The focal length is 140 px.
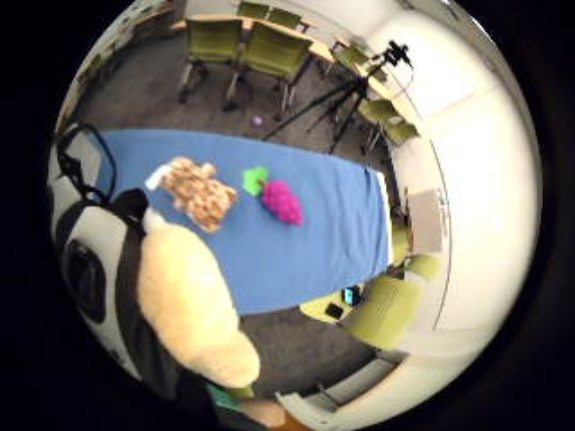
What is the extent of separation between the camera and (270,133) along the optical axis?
1020 millimetres

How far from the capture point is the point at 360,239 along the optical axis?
1.517 ft

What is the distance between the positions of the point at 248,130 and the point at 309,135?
709 millimetres

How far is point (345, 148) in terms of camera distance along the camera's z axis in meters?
1.719

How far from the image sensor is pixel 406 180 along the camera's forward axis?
193.6cm

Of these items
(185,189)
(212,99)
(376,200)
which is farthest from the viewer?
(212,99)

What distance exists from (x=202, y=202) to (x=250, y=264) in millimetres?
181

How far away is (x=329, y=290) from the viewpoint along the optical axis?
14.92 inches

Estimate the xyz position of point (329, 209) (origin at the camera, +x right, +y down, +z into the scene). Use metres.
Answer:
(0.120, 0.006, 0.423)

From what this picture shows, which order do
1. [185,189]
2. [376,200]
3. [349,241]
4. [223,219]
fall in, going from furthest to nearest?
[376,200] > [349,241] > [223,219] > [185,189]

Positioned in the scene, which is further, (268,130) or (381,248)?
(268,130)

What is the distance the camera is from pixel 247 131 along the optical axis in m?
1.159

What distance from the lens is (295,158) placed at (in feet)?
1.315

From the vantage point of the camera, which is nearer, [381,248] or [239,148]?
[239,148]

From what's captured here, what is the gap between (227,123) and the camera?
42.74 inches

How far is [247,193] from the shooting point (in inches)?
12.77

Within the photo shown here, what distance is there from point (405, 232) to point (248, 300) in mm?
1648

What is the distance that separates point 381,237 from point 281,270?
46.1 cm

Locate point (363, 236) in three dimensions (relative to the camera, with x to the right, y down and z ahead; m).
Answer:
(0.275, 0.111, 0.475)

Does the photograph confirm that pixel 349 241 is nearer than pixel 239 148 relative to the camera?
No

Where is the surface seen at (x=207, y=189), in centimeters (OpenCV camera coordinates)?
(-15.7, -3.3, 22.5)

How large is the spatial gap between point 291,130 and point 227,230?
1435 millimetres

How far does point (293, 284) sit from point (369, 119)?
1.919 metres
